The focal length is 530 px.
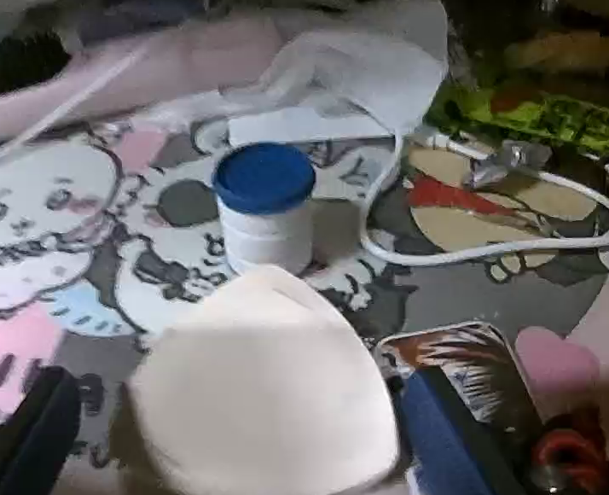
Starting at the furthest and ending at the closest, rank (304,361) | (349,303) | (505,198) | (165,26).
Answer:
1. (165,26)
2. (505,198)
3. (349,303)
4. (304,361)

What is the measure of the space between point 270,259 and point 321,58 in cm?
12.5

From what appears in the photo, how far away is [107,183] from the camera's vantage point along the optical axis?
0.204 m

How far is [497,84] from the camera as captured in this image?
0.237m

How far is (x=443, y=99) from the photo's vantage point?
22.9 cm

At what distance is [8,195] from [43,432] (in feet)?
0.495

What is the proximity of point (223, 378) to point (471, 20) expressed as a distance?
0.817ft

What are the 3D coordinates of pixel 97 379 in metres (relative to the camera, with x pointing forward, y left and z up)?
(0.142, 0.060, -0.039)

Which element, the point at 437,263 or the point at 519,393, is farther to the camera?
the point at 437,263

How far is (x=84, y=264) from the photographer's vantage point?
173mm

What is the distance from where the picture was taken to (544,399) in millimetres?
136

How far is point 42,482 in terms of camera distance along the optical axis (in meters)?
0.083

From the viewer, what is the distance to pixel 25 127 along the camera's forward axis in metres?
0.218

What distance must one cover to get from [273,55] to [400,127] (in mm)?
74

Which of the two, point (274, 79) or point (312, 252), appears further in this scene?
point (274, 79)

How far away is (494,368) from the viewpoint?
138 millimetres

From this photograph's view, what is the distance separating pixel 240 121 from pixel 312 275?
96mm

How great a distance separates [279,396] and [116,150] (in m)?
0.148

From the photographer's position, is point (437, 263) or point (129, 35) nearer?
point (437, 263)

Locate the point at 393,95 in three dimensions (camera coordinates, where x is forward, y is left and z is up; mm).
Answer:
(216, -39, 65)

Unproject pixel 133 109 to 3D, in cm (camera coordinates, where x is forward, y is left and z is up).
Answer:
(23.4, 8.1, 6.6)

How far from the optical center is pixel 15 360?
14.4cm

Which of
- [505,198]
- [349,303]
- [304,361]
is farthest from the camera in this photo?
[505,198]
